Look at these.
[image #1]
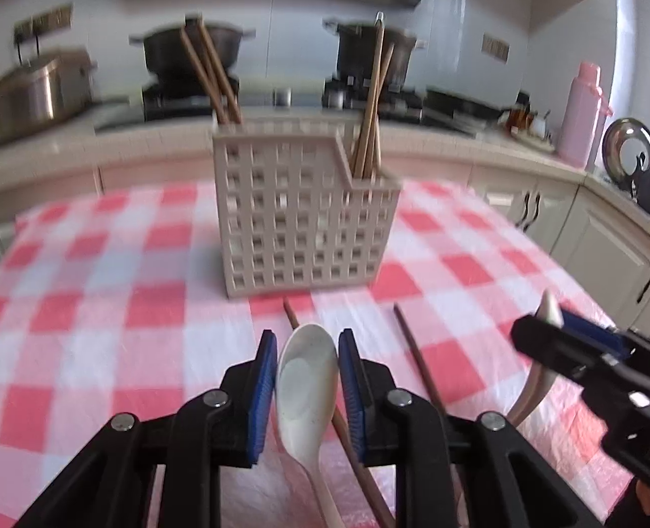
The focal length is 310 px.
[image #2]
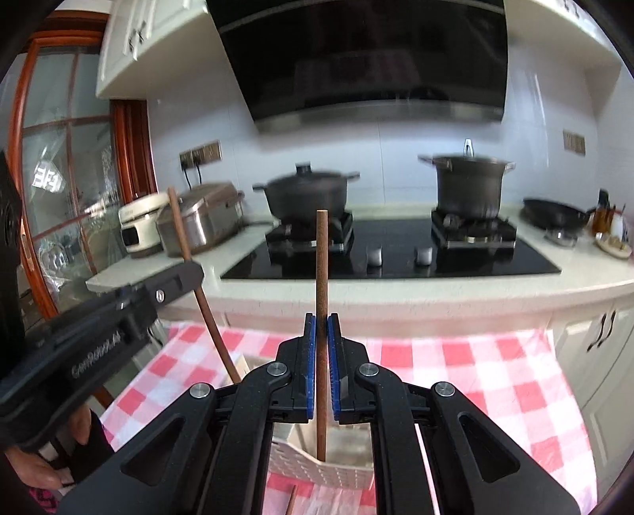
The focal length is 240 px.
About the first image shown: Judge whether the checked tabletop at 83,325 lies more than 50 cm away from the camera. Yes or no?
no
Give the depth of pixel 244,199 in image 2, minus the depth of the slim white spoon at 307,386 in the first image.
90.8 cm
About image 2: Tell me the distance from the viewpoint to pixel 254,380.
7.2 cm
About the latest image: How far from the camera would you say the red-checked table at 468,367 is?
32.2 cm
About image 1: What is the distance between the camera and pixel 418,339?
25.3 cm
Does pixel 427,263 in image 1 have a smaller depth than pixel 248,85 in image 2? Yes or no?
yes
